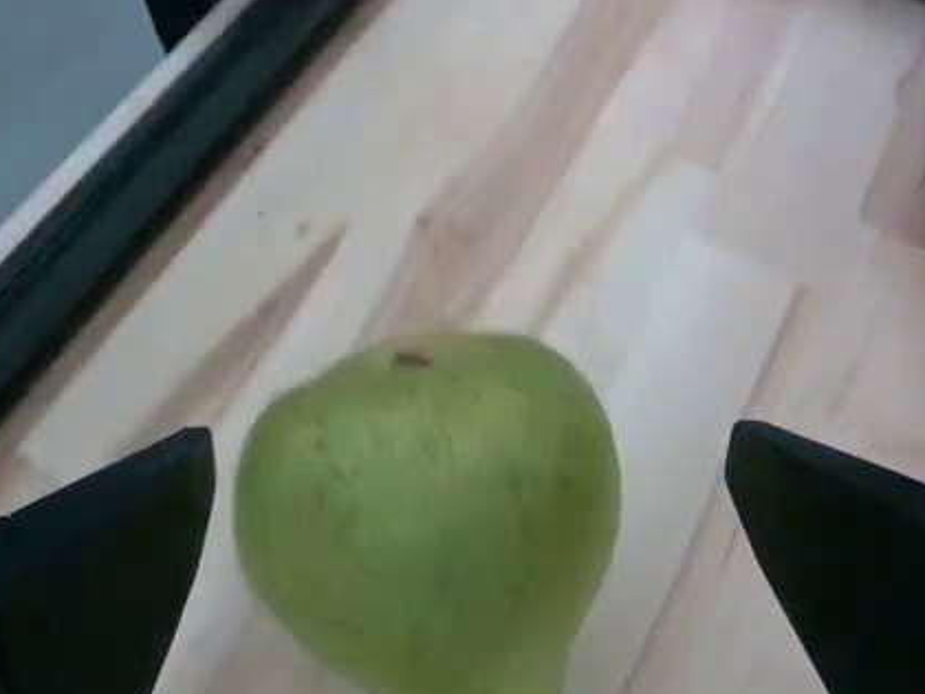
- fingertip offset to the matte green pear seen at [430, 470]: 0.006 meters to the left, 0.004 meters down, 0.003 meters forward
